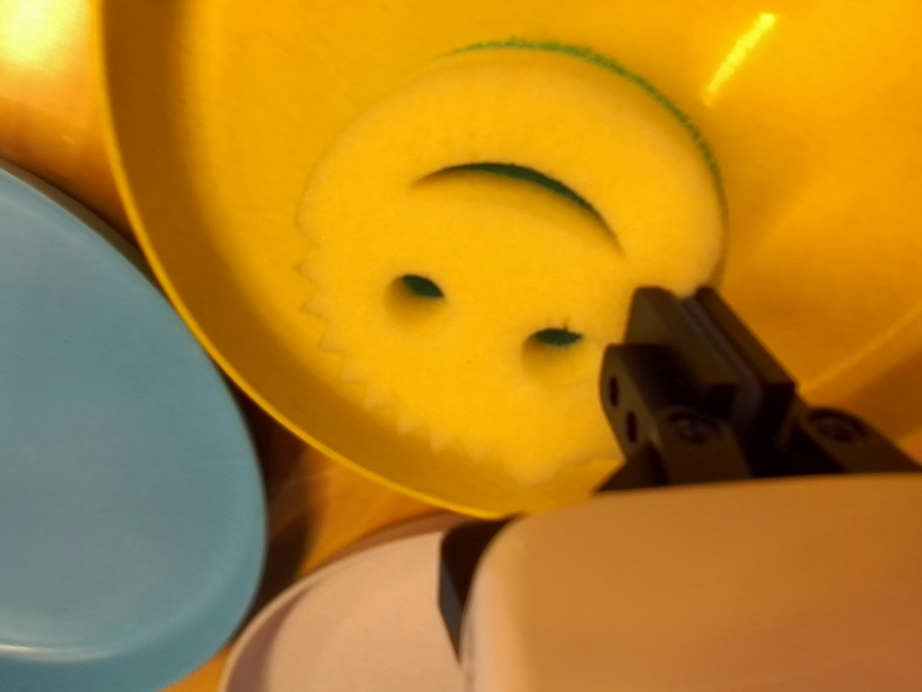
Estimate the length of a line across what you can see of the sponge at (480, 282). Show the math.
True size ≈ 10.1 cm
Opposite edges: (403, 433), (594, 64)
Apparent size = sqrt((594 - 403)^2 + (433 - 64)^2) = 416 px
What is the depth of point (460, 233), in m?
0.155
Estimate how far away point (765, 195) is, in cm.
18.6
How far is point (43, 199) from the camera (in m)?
0.187
